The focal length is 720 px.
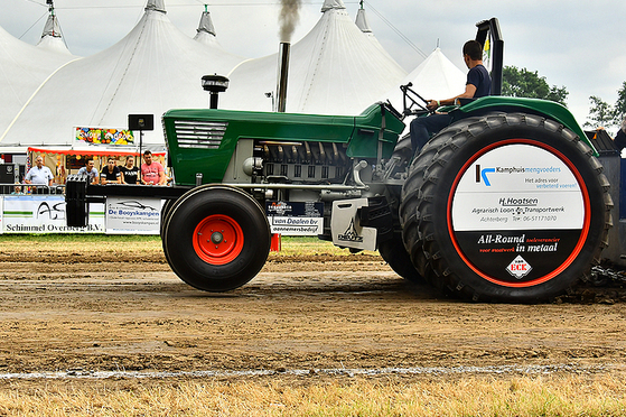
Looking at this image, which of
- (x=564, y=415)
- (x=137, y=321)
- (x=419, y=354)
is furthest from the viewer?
(x=137, y=321)

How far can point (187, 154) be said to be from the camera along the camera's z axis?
662cm

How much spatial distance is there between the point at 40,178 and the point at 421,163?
1175cm

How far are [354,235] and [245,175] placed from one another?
1203 mm

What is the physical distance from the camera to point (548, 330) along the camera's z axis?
4.75 metres

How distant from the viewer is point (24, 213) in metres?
14.3

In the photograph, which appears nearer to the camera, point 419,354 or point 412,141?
point 419,354

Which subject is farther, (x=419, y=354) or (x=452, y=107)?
(x=452, y=107)

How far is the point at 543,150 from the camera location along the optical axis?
19.2 feet

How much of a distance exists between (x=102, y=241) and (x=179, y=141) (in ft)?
25.2

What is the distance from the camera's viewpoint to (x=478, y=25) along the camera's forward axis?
689 centimetres

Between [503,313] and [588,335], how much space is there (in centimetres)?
84

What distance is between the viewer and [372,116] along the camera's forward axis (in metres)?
6.84

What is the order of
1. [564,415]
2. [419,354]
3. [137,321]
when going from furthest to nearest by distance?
[137,321] > [419,354] > [564,415]

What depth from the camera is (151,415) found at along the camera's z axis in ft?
9.73

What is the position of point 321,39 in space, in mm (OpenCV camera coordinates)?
(335, -6313, 26924)

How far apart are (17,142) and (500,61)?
22827mm

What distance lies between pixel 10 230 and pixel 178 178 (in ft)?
29.5

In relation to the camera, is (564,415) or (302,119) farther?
(302,119)

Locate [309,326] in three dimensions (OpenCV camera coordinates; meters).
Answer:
(-0.02, 0.79, 4.86)

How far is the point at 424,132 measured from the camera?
6.27 m

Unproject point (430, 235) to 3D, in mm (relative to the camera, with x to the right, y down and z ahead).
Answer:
(916, 214, 5633)

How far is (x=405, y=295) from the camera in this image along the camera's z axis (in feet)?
21.9
